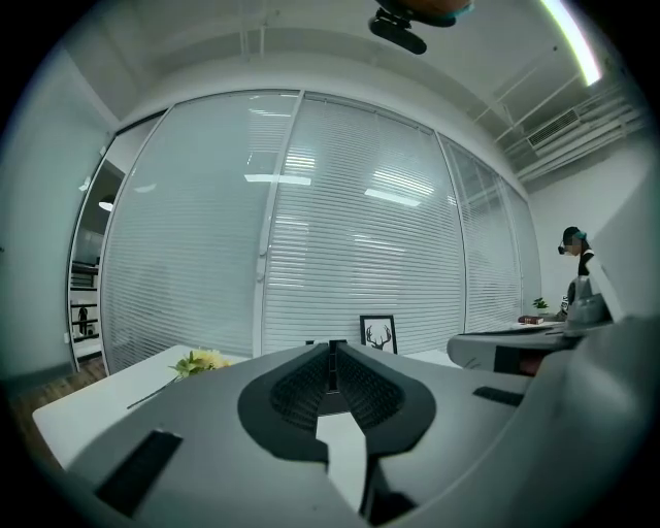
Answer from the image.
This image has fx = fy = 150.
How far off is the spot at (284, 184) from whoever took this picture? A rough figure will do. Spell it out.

six hundred fifty-four millimetres

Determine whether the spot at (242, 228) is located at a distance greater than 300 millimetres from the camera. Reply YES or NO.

YES

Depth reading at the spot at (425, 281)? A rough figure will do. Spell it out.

seven hundred thirty-two millimetres

